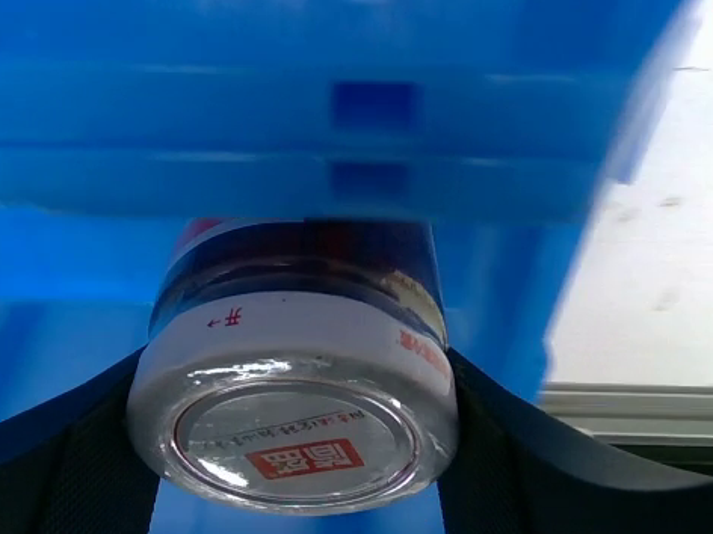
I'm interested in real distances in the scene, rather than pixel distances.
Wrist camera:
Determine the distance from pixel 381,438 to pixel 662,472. 5.0 cm
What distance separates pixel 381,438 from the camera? 10.9 cm
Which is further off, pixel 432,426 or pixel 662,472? pixel 432,426
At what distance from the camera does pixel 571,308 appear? 25.4 cm
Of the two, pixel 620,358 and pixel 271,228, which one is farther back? pixel 620,358
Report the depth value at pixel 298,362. 9.9 cm
